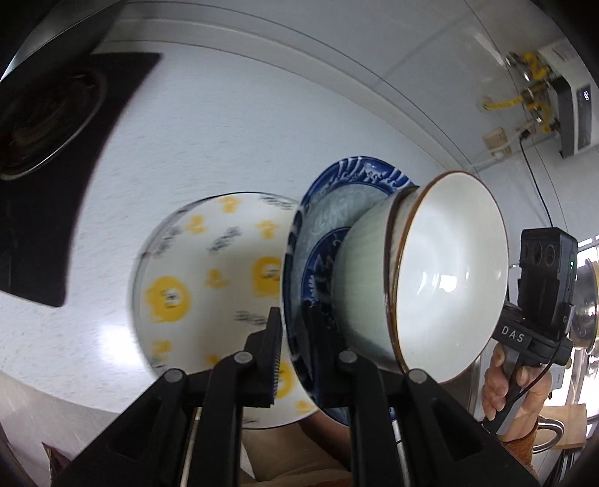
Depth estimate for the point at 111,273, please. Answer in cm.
18.1 centimeters.
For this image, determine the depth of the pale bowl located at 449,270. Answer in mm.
135 millimeters.
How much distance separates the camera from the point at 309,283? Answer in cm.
12.7 centimeters.
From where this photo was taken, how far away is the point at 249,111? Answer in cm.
31.8 centimeters.
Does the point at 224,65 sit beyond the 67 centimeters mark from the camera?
No.
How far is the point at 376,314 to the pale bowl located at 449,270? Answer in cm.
9.0 centimeters.
